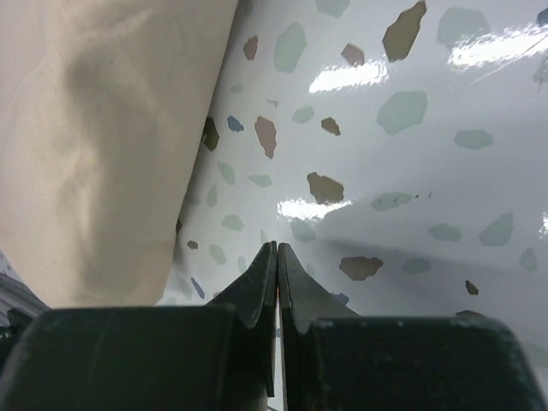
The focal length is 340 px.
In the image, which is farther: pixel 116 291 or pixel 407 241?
pixel 116 291

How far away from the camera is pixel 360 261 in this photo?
5.97 inches

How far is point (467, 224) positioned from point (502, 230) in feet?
0.036

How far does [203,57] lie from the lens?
15.3 centimetres

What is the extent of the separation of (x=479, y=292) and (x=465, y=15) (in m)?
0.097

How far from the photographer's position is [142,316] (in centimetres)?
3.4

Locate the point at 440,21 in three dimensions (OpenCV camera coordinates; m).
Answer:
(0.054, -0.064, 0.113)

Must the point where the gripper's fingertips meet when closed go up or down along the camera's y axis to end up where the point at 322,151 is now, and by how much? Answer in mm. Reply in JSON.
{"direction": "up", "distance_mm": 45}

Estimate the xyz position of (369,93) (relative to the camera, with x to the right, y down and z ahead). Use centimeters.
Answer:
(3.5, -4.6, 13.3)

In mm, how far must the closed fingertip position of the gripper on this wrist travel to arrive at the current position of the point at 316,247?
24

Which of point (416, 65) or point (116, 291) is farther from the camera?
point (116, 291)

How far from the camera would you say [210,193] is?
0.655 feet

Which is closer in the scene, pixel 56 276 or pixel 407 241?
pixel 407 241

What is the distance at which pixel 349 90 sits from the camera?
0.137 metres

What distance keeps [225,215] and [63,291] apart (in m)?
0.092

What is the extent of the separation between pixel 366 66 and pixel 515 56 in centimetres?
4.9

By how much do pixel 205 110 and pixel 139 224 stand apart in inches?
2.68

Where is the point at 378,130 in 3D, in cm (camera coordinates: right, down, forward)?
(3.9, -3.2, 13.4)

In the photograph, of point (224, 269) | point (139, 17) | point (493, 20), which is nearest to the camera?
point (493, 20)

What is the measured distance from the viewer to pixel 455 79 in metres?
0.115

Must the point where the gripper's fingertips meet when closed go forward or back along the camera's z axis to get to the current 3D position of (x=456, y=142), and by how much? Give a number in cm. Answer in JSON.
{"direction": "back", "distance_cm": 3.0}

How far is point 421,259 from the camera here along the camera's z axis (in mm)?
135

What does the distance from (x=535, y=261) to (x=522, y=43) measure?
0.232ft

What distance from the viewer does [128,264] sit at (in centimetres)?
18.1

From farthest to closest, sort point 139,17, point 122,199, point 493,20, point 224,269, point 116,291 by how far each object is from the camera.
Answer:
point 224,269 → point 116,291 → point 122,199 → point 139,17 → point 493,20

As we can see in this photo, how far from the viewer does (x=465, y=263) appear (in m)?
0.126

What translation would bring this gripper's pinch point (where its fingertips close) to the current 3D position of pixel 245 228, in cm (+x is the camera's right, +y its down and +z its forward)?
(-1.8, -0.8, 4.0)
